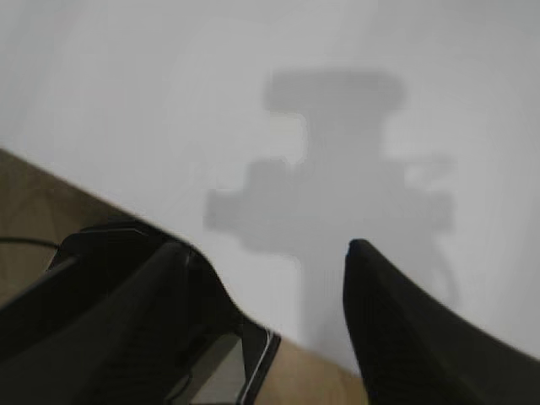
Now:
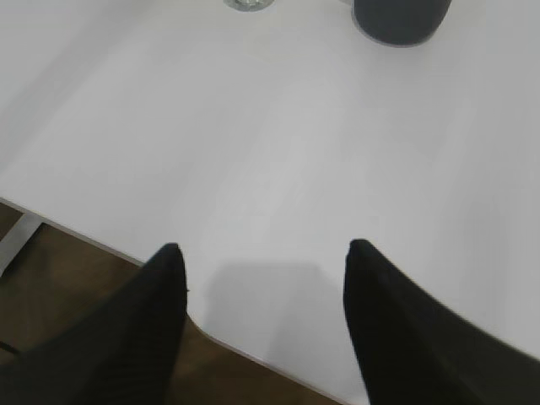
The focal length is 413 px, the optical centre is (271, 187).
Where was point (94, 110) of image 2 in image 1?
[108, 44]
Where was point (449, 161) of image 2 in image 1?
out of view
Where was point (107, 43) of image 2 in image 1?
out of view
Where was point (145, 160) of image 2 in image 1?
[172, 115]
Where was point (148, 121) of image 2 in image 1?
[171, 58]
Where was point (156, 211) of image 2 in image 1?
[189, 182]
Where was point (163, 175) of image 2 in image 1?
[194, 136]
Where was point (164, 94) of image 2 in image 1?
[189, 15]
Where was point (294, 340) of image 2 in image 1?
[340, 335]
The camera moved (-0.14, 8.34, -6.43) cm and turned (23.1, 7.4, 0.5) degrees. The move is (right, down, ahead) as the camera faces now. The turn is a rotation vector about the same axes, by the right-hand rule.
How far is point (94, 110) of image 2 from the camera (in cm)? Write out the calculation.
Match in image 1: (108, 44)
Lens distortion: small
With the camera's turn undone = (108, 44) rotated by (-23.1, -7.4, -0.5) degrees = (53, 215)
Parallax in y = 215 − 110 = 105 px
Pixels from centre = 215 − 187 = 28 px
Depth = (focal length × move down − pixels from centre × move ahead) ÷ parallax = (413 × 8.34 − 28 × (-6.43)) ÷ 105 = (3444.42 − (-180.04)) ÷ 105 = 3624.46 ÷ 105 = 34.5 cm
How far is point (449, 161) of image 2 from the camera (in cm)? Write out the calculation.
Match in image 1: out of view, so can't triangulate
Depth by eye ≈ 33.3 cm
